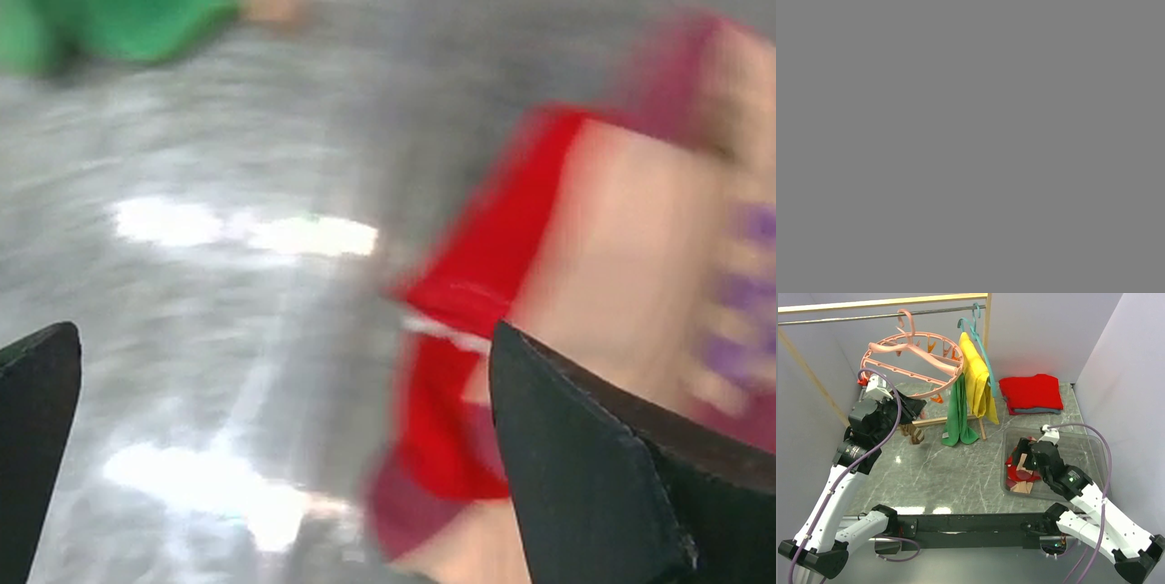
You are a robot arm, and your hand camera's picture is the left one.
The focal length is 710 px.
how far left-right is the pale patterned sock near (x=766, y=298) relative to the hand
Right by 15.5 centimetres.
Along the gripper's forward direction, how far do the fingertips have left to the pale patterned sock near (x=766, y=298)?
Around 5.6 centimetres.
